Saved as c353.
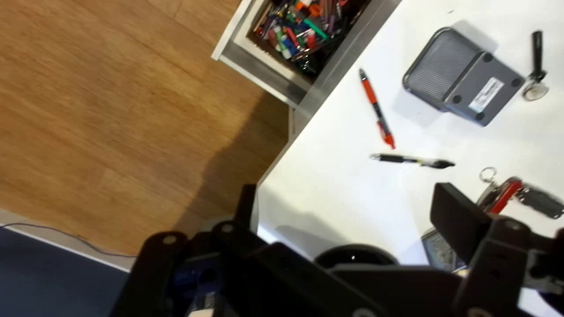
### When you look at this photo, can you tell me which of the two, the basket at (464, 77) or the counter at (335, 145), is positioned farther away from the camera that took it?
Of the pair the basket at (464, 77) and the counter at (335, 145), the one farther out is the counter.

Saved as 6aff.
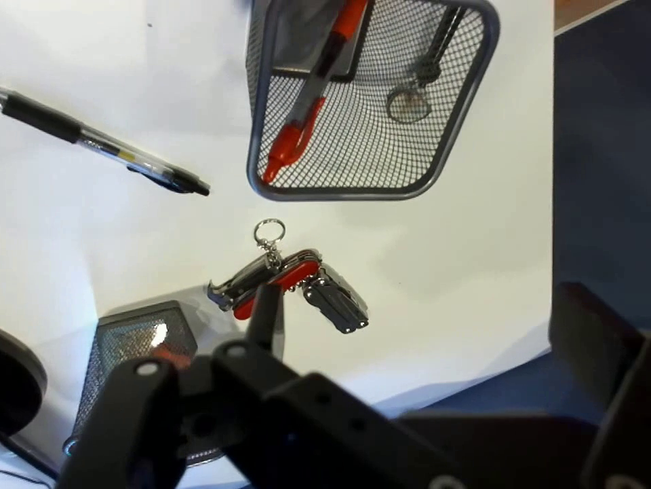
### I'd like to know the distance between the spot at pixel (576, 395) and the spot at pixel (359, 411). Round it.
The real-world distance between the spot at pixel (576, 395) and the spot at pixel (359, 411) is approximately 66 cm.

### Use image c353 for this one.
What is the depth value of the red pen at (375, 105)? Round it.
The estimated depth of the red pen at (375, 105) from the camera is 50 cm.

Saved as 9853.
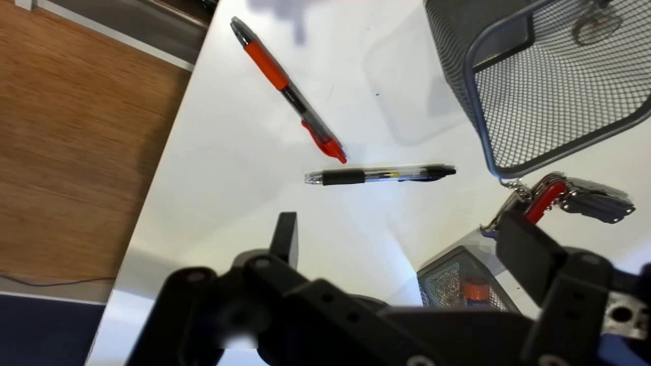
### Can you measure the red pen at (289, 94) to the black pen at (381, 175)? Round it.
Going straight from the red pen at (289, 94) to the black pen at (381, 175) covers 12 cm.

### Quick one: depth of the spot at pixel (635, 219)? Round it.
The distance between the lens and the spot at pixel (635, 219) is 45 cm.

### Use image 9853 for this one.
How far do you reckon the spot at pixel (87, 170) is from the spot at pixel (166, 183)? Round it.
distance from the spot at pixel (87, 170) to the spot at pixel (166, 183) is roughly 106 cm

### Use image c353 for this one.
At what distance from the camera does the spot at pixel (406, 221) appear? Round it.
From where the picture was taken, the spot at pixel (406, 221) is about 59 cm away.

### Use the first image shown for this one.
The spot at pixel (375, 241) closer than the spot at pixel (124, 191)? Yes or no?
Yes

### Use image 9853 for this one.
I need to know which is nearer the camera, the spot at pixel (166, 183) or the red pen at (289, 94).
Of the spot at pixel (166, 183) and the red pen at (289, 94), nearest the camera position is the red pen at (289, 94).

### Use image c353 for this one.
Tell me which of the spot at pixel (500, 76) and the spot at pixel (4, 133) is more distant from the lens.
As for the spot at pixel (500, 76) and the spot at pixel (4, 133), the farther away is the spot at pixel (4, 133).

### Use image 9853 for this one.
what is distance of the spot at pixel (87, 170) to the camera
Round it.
The estimated depth of the spot at pixel (87, 170) from the camera is 119 cm.

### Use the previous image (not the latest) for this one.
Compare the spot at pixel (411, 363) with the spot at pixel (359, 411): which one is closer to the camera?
Of the spot at pixel (411, 363) and the spot at pixel (359, 411), the shallower in depth is the spot at pixel (359, 411).

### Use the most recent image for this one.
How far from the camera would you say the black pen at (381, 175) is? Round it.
The black pen at (381, 175) sits 35 cm from the camera.

